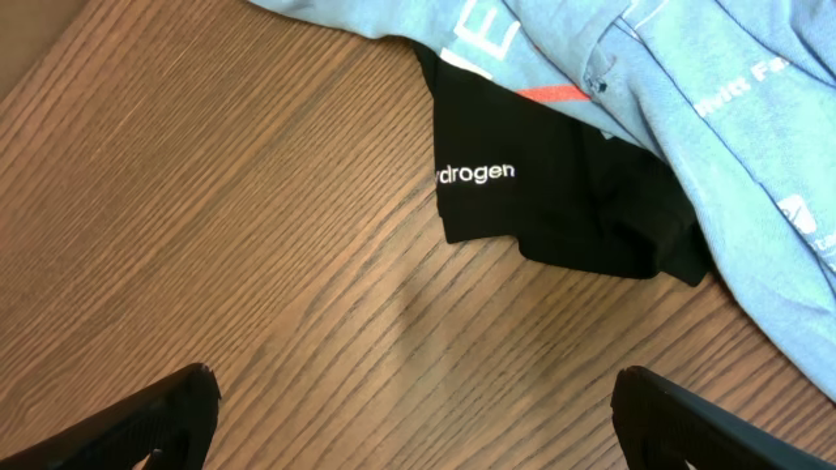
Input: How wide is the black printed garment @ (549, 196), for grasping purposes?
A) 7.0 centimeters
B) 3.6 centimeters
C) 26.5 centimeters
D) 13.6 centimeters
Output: A)
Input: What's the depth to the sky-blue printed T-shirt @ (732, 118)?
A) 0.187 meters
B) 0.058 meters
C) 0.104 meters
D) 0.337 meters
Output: A)
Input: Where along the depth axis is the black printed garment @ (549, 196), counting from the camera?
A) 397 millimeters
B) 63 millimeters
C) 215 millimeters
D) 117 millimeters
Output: C)
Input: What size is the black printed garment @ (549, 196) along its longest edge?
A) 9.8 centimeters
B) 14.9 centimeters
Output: B)
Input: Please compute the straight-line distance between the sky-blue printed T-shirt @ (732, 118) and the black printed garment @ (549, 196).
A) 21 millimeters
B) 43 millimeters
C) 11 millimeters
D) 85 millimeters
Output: D)
